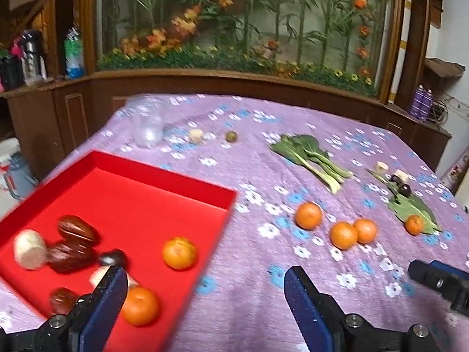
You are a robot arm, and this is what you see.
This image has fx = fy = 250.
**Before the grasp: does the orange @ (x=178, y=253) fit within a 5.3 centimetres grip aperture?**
Yes

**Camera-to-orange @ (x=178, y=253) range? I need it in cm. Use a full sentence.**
By my estimate, the orange @ (x=178, y=253) is 23.4 centimetres from the camera.

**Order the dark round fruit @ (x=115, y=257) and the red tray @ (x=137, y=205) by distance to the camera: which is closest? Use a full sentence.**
In this photo, of the dark round fruit @ (x=115, y=257) and the red tray @ (x=137, y=205), the one closer to the camera is the dark round fruit.

